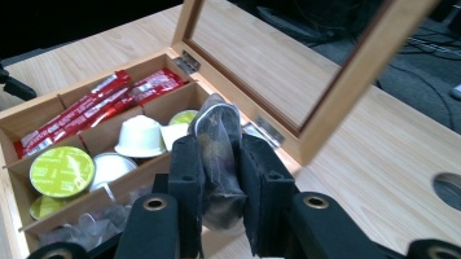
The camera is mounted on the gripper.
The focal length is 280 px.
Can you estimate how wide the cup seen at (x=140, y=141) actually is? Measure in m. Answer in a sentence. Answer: In reality, the cup seen at (x=140, y=141) is 0.041 m wide.
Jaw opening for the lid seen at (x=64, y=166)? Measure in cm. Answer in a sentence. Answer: The real width of the lid seen at (x=64, y=166) is roughly 5.3 cm.
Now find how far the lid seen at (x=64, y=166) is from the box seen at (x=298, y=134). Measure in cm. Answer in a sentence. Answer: The straight-line distance between the box seen at (x=298, y=134) and the lid seen at (x=64, y=166) is 21.1 cm.
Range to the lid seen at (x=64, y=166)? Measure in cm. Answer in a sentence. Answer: Along the camera's viewing axis, the lid seen at (x=64, y=166) is 25.4 cm out.
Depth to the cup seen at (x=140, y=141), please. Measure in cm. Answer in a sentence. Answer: The cup seen at (x=140, y=141) appears at a camera distance of 27.3 cm.
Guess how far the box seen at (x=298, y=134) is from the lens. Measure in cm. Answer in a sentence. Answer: From the viewpoint of this photo, the box seen at (x=298, y=134) is 24.4 cm away.
